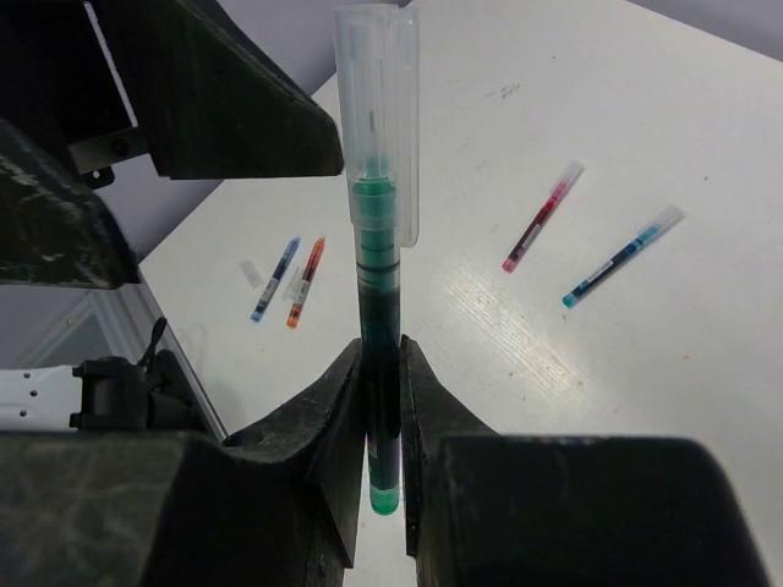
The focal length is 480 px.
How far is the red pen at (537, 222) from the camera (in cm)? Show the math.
True size ≈ 14.5 cm
Edge pixels: (504, 270), (579, 163)
Size in the image = √((579 − 504)² + (270 − 163)²) = 131 px
Depth = focal length × true size / size in the image = 480 × 14.5 / 131 = 53.1 cm
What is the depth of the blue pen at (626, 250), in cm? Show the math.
True size ≈ 14.5 cm
Edge pixels: (563, 302), (679, 209)
Size in the image = √((679 − 563)² + (302 − 209)²) = 149 px
Depth = focal length × true size / size in the image = 480 × 14.5 / 149 = 46.7 cm
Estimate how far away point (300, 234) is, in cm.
62.2
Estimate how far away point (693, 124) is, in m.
0.49
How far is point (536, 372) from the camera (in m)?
0.46
